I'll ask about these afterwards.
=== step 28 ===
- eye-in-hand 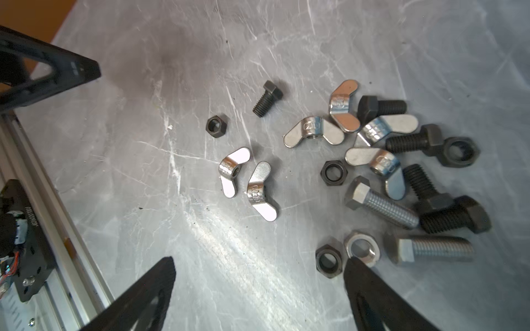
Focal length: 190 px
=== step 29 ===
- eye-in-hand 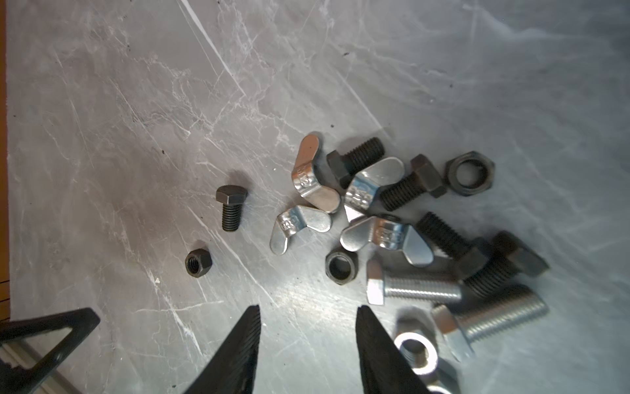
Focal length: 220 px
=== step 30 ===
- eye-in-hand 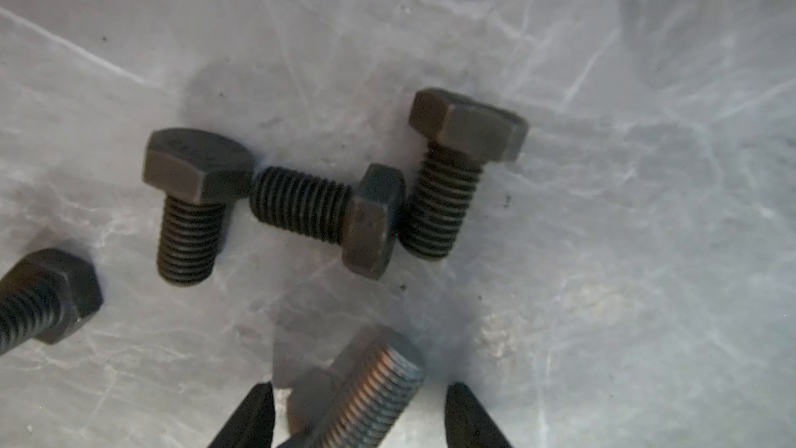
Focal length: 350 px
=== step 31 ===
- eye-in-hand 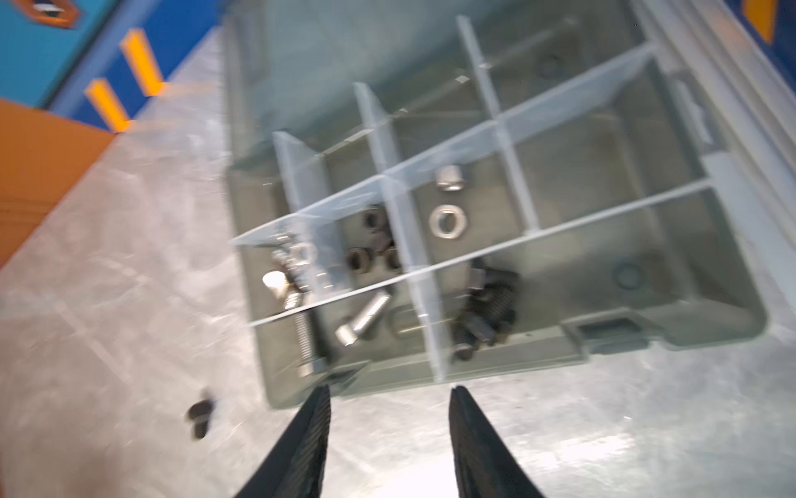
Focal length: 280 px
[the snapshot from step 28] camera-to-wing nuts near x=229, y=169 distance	19.3 centimetres
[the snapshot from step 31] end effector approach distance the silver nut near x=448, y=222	13.9 centimetres
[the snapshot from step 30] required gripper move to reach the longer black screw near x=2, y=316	left by 8.2 centimetres, up by 2.9 centimetres and forward by 0.1 centimetres
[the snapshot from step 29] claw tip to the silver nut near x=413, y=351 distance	8.8 centimetres
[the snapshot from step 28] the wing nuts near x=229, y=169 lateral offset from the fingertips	left by 2.8 centimetres
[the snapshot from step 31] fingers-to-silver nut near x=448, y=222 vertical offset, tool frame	up by 0.2 centimetres
